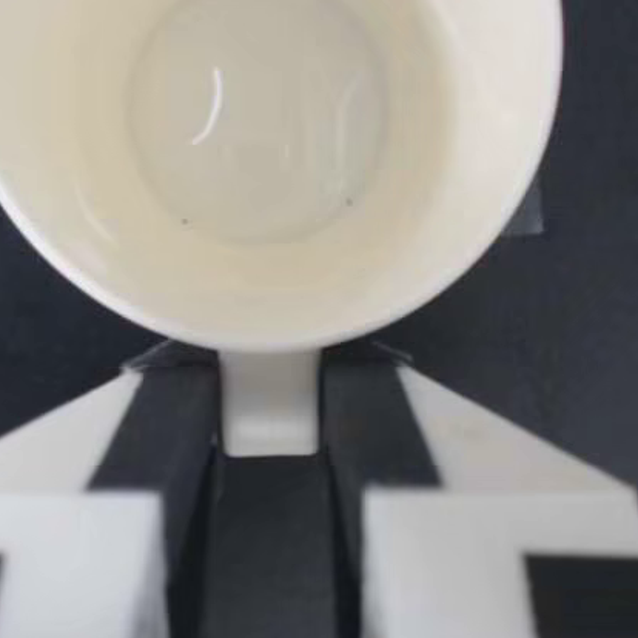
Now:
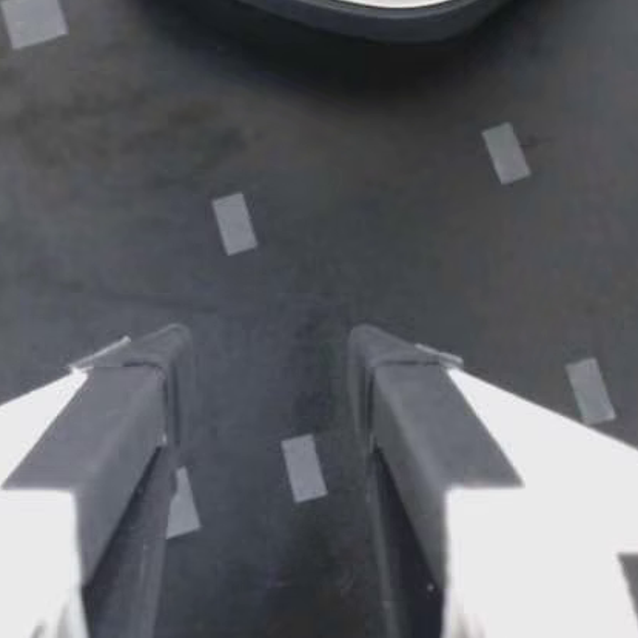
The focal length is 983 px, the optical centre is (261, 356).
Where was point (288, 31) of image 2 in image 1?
out of view
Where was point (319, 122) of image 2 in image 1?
out of view
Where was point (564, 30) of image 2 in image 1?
out of view
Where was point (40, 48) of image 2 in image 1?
out of view
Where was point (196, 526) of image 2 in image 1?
out of view
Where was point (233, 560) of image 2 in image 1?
out of view
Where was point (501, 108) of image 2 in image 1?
out of view
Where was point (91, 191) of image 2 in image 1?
out of view
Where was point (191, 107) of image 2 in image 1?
out of view
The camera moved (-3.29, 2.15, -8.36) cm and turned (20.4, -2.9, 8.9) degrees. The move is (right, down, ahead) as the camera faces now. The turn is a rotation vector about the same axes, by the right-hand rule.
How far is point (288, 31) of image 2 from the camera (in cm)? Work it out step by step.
In image 1: out of view, so can't triangulate
Estimated depth ≈ 32.2 cm
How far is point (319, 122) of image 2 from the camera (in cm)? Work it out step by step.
In image 1: out of view, so can't triangulate
Estimated depth ≈ 31.5 cm
